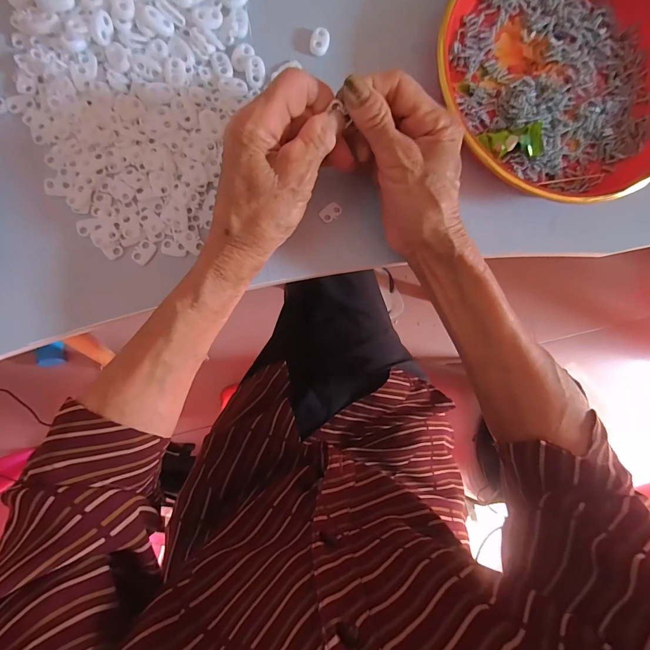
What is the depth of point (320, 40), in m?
0.287
